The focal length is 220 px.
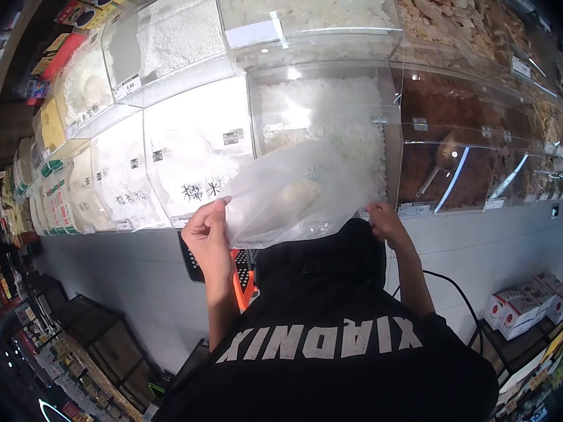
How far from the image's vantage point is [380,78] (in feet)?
1.53

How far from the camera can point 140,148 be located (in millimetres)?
551

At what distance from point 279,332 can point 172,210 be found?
546 mm

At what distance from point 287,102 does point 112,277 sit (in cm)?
271.5

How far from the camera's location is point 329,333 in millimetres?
233

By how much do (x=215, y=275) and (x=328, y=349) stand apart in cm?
18.7

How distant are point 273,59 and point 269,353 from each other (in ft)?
1.74

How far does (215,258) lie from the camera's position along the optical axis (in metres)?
0.29

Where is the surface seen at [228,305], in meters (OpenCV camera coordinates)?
(-0.089, 0.156, 0.329)

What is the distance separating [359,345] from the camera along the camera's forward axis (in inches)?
7.88

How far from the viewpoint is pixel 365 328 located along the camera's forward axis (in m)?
0.23

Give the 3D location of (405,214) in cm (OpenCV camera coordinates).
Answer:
(33.5, 0.9, 52.0)

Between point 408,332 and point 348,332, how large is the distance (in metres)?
0.08

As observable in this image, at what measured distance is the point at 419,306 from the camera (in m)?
0.33

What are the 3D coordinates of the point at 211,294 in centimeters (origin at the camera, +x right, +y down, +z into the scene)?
(-11.0, 13.0, 31.0)

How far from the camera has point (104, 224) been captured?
2.410ft

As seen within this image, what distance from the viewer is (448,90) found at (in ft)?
1.25

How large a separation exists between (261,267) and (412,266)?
332 mm
